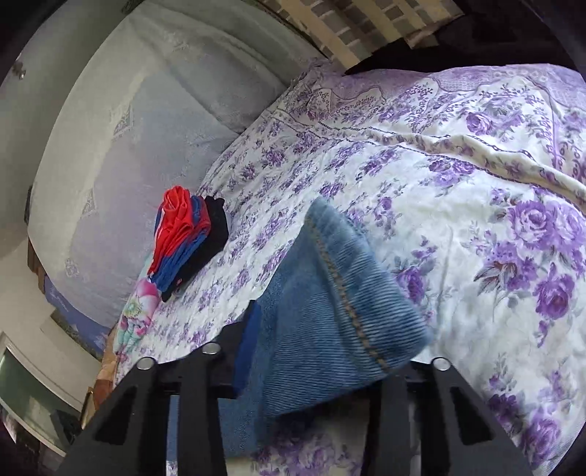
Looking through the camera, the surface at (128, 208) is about 80cm away.
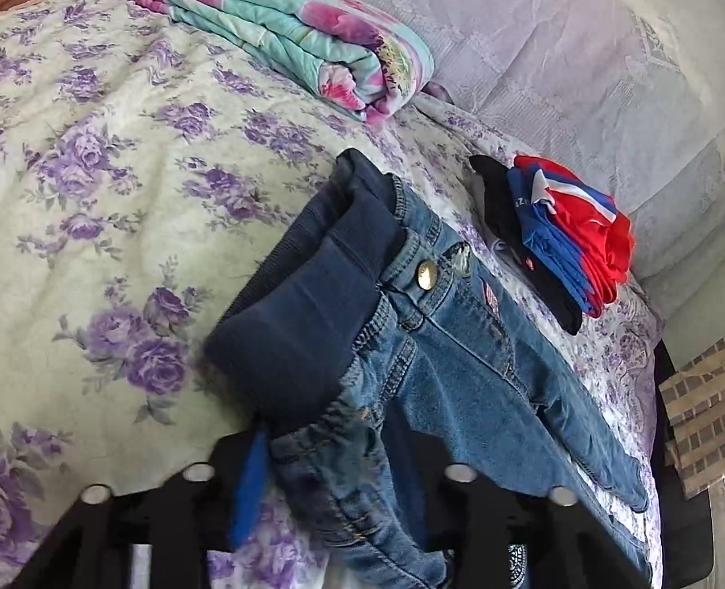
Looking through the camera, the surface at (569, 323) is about 50cm away.
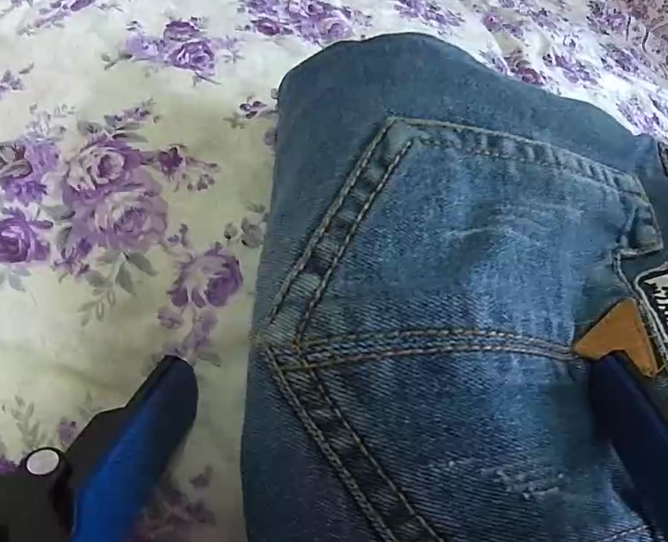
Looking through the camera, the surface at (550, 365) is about 9cm away.
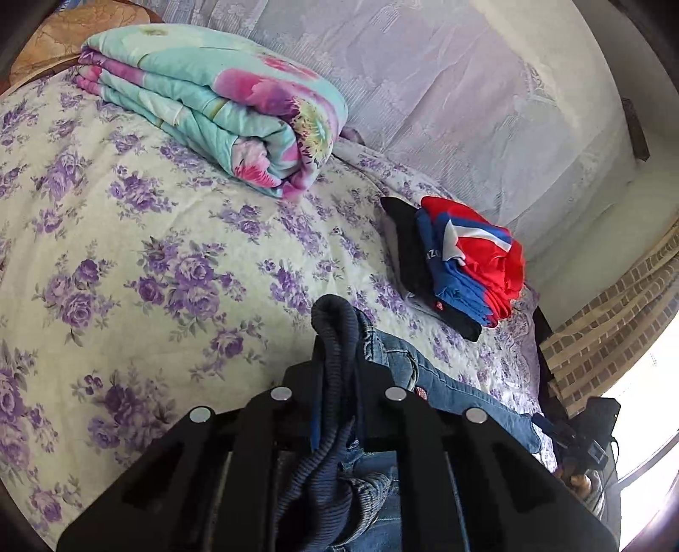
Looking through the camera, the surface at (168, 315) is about 13cm away.
